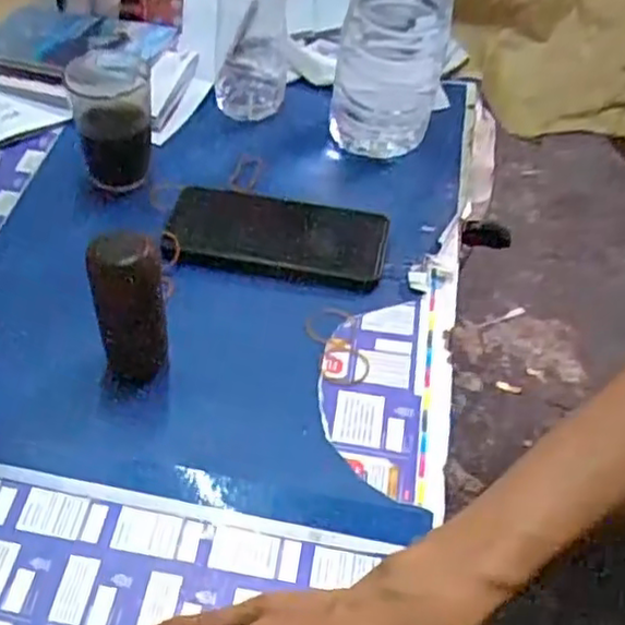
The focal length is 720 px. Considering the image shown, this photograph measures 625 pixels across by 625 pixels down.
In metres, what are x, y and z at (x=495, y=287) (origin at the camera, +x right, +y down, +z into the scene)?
(0.412, -0.047, 1.758)

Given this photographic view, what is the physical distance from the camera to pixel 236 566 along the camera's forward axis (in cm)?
39.0

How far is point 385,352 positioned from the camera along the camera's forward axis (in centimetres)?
51.2

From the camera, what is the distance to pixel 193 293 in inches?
21.16

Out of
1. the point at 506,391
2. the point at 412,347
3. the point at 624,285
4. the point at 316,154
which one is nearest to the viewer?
the point at 412,347

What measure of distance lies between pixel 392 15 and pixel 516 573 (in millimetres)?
441

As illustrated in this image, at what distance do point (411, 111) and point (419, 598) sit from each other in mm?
430

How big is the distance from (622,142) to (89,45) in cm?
50.7

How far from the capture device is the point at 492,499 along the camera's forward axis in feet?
1.226

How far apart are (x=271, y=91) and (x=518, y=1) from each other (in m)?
0.268

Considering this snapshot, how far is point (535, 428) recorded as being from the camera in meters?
1.454

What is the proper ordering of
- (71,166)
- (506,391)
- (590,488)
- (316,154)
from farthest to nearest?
1. (506,391)
2. (316,154)
3. (71,166)
4. (590,488)

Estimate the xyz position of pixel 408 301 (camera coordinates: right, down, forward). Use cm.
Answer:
(6.7, -0.5, 54.2)

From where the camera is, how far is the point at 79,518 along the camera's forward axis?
1.313ft

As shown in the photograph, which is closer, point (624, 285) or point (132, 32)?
point (132, 32)

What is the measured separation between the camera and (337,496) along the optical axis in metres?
0.426

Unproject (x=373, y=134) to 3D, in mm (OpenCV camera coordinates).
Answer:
(48, -146, 652)

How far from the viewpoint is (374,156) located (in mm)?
659

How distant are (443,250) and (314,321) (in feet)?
0.377

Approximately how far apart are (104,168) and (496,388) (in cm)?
110.8

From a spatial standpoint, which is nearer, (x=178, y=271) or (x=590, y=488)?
(x=590, y=488)

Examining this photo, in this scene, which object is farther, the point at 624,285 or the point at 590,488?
the point at 624,285

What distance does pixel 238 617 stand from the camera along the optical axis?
0.348 metres
